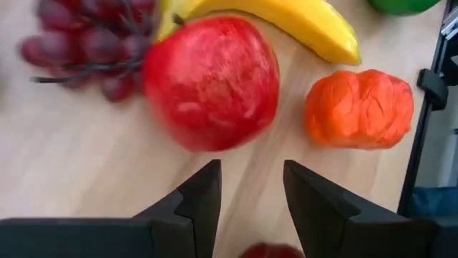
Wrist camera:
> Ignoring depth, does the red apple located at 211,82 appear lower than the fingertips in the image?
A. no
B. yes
A
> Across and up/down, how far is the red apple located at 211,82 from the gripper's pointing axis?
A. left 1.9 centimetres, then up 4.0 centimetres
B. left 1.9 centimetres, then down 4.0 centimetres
A
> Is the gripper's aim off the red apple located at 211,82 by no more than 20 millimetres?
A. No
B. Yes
A
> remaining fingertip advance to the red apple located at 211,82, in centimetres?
1.1 centimetres
